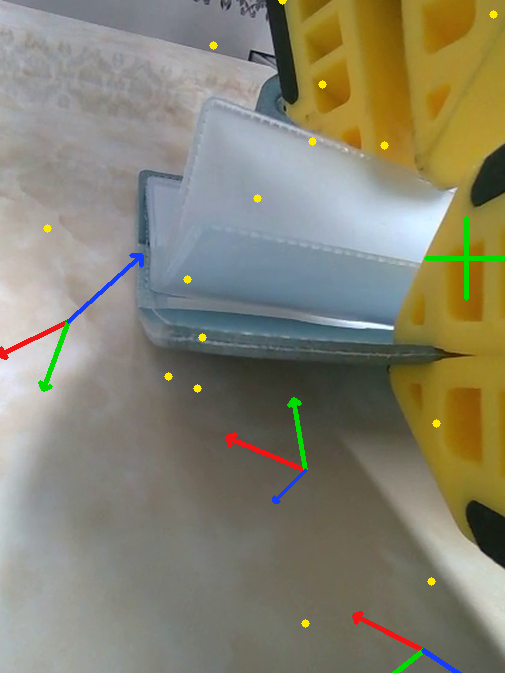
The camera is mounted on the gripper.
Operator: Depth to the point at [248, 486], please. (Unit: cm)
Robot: 9.3 cm.
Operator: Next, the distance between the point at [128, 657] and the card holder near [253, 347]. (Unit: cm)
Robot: 5.3 cm.
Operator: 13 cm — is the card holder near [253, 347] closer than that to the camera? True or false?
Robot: True.
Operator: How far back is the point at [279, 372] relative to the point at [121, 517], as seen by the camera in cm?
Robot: 4.3 cm.
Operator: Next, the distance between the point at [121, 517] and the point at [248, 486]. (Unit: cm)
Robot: 2.5 cm.
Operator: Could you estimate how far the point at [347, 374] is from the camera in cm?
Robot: 13.1 cm.
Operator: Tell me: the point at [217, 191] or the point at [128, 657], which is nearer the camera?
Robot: The point at [128, 657].
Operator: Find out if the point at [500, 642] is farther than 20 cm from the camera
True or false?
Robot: False.
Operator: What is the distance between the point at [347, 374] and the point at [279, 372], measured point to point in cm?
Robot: 2.1 cm.
